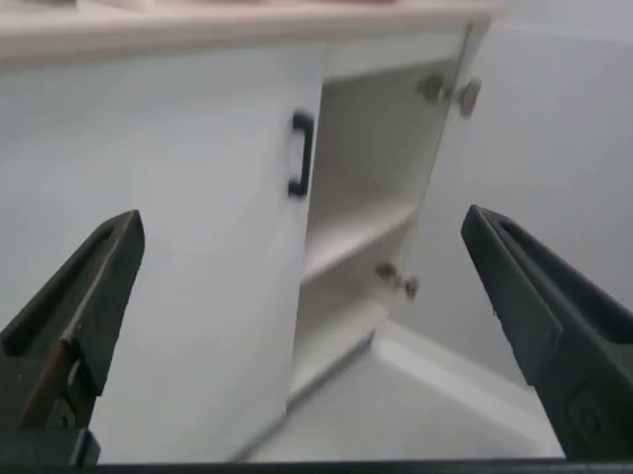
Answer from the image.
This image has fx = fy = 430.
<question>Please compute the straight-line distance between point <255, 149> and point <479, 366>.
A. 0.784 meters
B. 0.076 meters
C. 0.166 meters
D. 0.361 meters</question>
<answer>A</answer>
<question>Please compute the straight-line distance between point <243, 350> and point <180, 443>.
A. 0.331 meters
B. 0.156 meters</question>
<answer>B</answer>
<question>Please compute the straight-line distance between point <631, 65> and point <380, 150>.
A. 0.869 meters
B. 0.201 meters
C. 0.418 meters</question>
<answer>C</answer>
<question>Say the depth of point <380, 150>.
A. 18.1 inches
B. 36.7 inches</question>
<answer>B</answer>
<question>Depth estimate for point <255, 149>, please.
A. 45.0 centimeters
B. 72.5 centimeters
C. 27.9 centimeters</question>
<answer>A</answer>
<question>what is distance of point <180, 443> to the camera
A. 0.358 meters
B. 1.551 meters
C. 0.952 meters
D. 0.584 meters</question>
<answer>D</answer>
